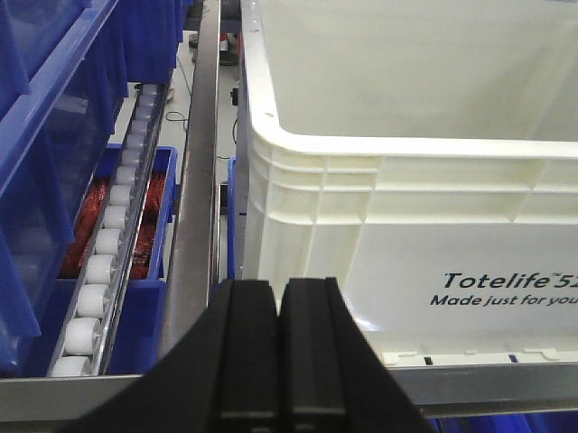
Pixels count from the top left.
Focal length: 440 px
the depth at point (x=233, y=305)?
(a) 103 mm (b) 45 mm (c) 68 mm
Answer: (a) 103 mm
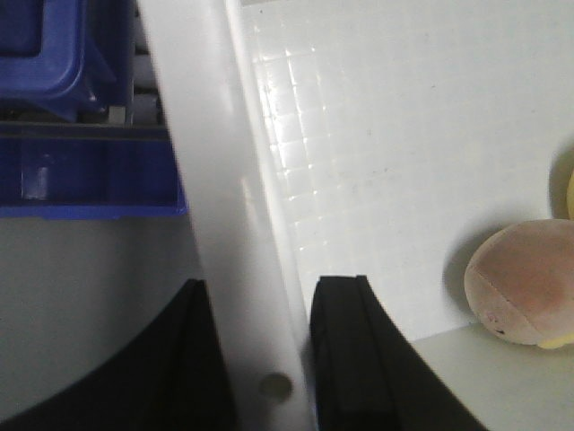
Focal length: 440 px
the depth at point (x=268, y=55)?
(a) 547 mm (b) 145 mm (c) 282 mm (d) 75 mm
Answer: (c) 282 mm
